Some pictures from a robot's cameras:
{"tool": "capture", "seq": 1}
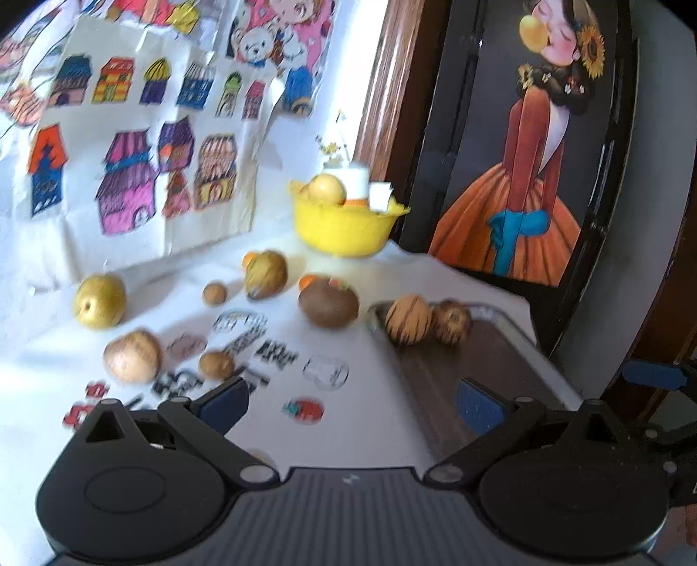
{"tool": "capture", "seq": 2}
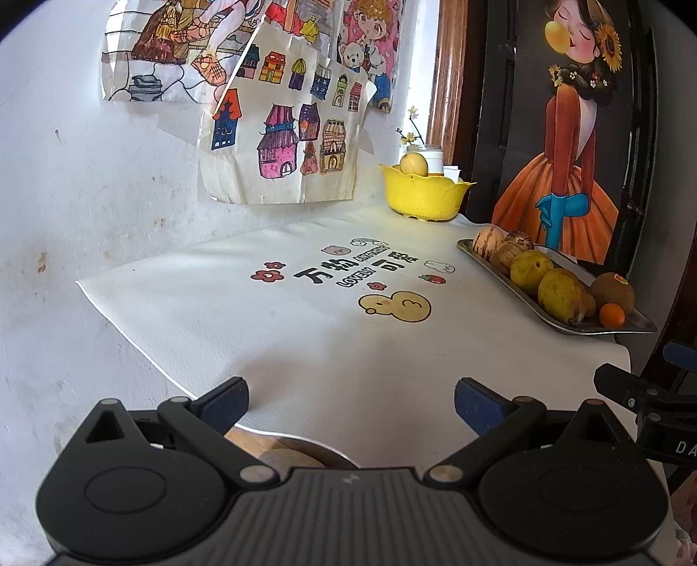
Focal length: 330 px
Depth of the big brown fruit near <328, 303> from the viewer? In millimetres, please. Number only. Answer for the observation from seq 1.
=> 333
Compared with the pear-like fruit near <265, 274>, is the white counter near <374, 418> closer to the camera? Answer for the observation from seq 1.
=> yes
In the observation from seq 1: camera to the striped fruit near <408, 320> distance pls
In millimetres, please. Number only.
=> 335
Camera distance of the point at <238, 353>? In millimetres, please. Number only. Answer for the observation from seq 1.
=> 282
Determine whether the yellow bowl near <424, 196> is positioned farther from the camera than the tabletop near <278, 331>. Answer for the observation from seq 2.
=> yes
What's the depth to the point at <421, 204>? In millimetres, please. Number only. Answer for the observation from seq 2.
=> 628
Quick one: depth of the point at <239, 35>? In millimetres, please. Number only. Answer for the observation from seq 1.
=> 297
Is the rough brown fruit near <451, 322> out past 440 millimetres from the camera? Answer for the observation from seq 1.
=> no
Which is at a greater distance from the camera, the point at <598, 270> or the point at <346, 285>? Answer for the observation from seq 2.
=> point at <598, 270>
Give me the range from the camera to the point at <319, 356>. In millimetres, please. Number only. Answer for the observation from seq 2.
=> 201
